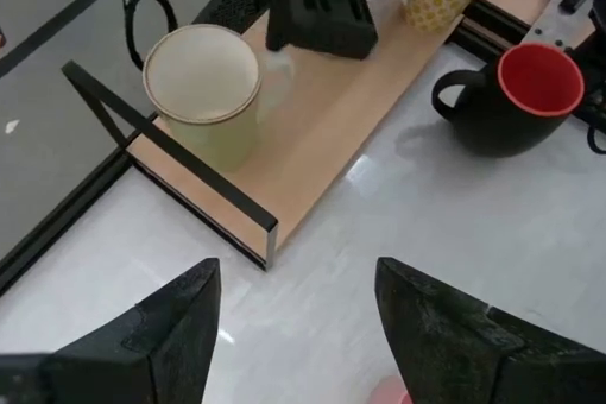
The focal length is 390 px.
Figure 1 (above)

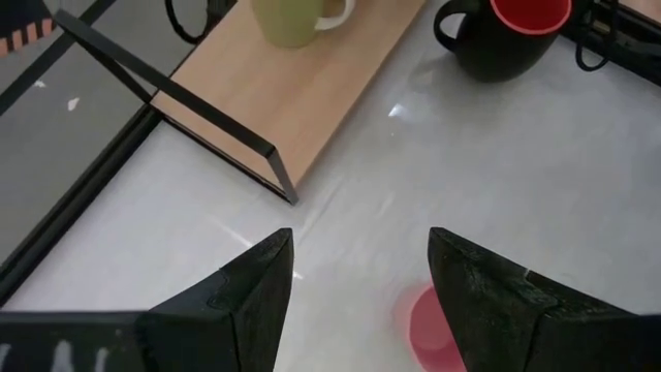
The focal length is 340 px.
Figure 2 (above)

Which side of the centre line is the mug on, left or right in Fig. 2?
right
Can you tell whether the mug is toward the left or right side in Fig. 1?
right
